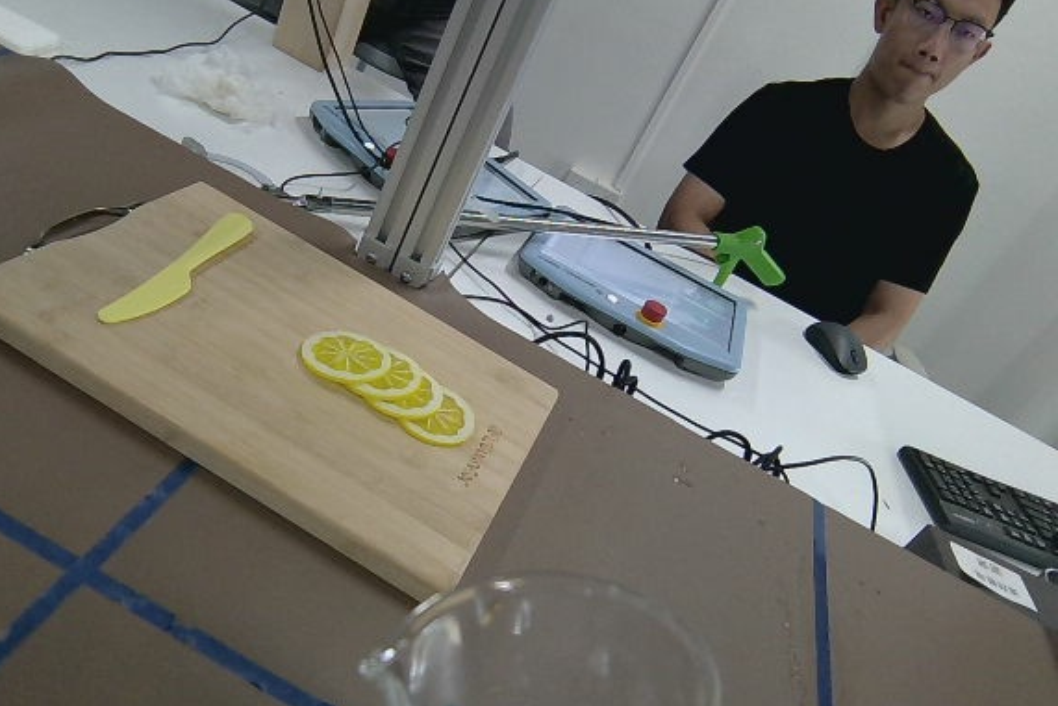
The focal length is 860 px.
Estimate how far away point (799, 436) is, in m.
1.01
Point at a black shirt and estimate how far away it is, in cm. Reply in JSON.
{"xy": [855, 215], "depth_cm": 155.2}
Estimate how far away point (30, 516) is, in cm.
41.1
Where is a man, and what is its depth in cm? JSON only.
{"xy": [842, 165], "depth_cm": 154.5}
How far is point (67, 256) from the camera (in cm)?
54.3
